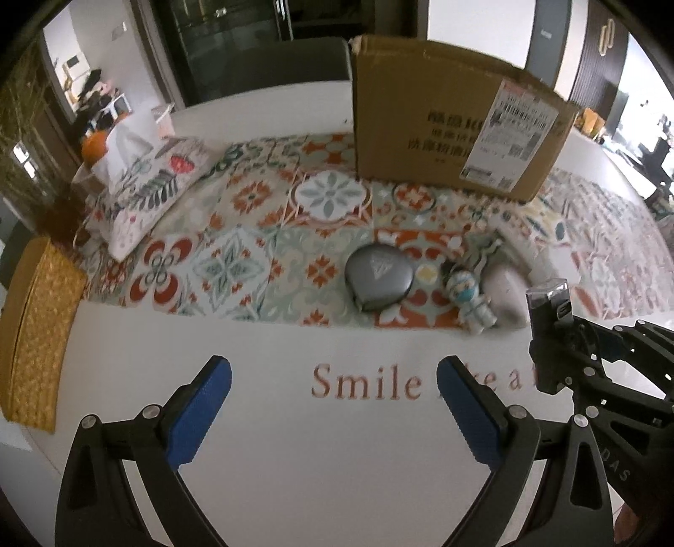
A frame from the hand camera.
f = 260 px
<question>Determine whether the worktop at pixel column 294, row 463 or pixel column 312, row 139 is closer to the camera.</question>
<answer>the worktop at pixel column 294, row 463</answer>
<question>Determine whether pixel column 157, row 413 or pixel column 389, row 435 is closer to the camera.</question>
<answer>pixel column 157, row 413</answer>
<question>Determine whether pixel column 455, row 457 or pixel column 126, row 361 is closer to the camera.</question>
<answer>pixel column 455, row 457</answer>
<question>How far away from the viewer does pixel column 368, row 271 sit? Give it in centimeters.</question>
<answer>19.3 cm</answer>
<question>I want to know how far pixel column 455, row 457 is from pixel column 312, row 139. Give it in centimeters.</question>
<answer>41.2 cm</answer>
